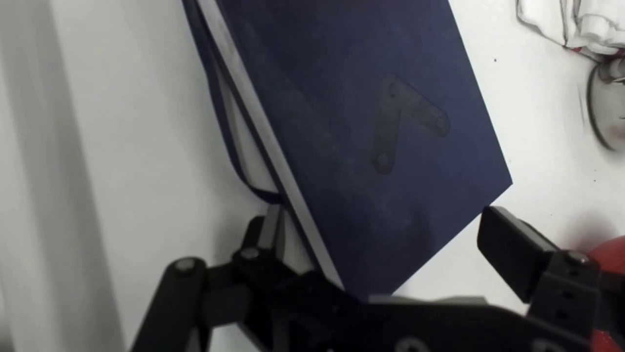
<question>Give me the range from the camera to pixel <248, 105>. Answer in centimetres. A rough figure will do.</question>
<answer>14 centimetres.</answer>
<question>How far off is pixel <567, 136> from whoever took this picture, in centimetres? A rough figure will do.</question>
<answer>31 centimetres.</answer>
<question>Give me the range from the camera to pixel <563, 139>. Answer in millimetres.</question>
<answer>303 millimetres.</answer>
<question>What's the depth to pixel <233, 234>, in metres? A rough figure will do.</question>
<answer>0.16 metres.</answer>
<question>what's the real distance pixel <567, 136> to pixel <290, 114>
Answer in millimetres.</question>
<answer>283 millimetres.</answer>
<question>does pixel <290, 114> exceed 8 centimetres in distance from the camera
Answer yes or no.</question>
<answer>Yes.</answer>
